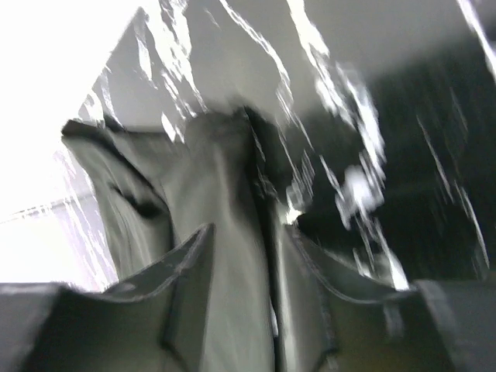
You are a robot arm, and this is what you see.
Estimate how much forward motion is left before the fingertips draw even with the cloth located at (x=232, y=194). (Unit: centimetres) approximately 1.8 centimetres
